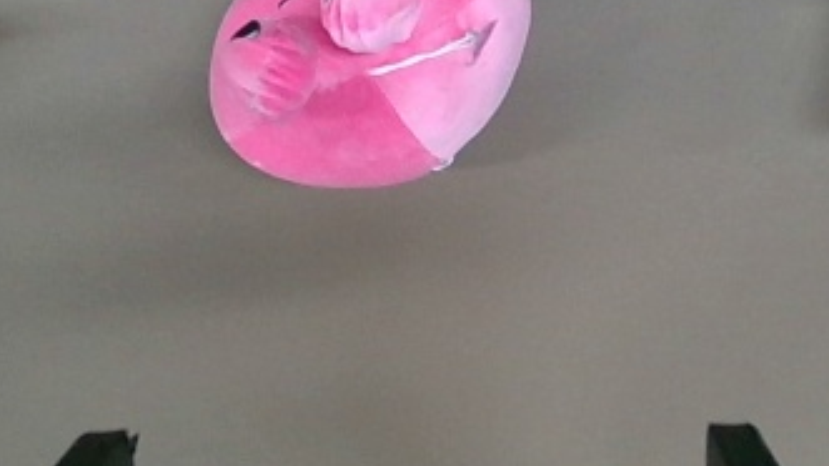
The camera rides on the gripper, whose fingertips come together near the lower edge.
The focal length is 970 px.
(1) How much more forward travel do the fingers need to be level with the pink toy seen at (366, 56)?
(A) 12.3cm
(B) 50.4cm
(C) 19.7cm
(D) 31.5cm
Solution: D
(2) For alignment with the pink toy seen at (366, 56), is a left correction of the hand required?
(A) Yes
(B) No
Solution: A
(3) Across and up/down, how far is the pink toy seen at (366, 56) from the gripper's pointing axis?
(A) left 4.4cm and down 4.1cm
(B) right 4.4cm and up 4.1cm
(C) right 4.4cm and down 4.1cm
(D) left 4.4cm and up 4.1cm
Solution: D
